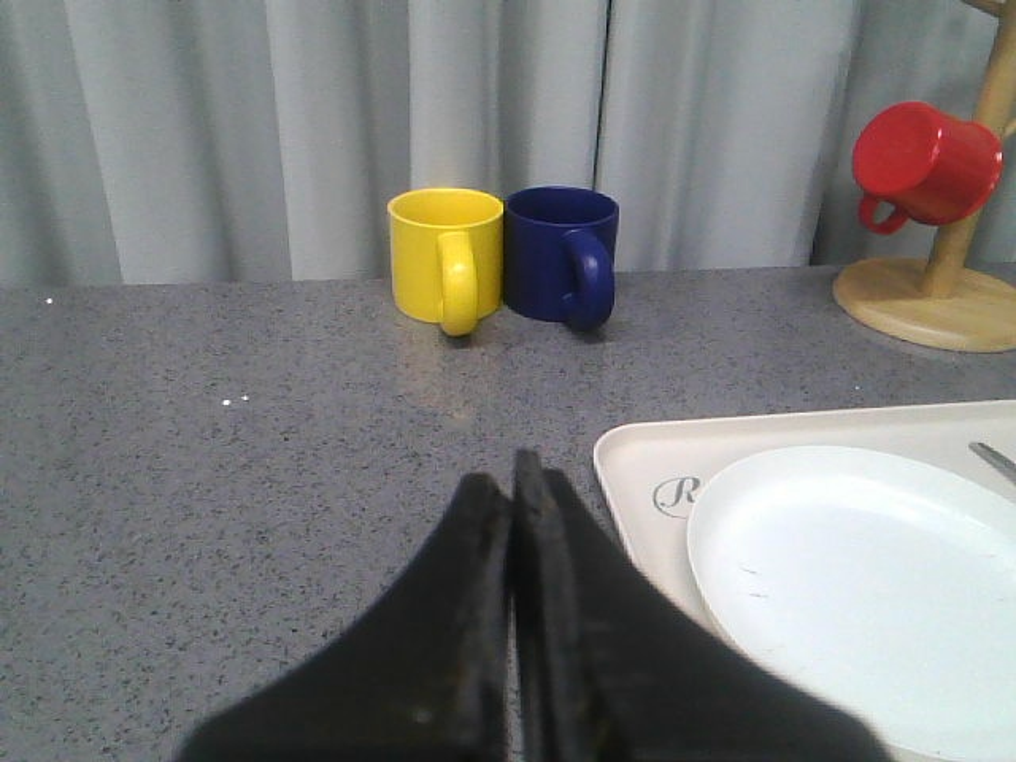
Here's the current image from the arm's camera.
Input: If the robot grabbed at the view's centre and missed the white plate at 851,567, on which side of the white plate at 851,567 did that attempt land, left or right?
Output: Left.
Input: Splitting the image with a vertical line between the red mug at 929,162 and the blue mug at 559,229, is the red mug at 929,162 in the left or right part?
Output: Right.
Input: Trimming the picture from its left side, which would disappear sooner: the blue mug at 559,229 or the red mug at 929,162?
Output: The blue mug.
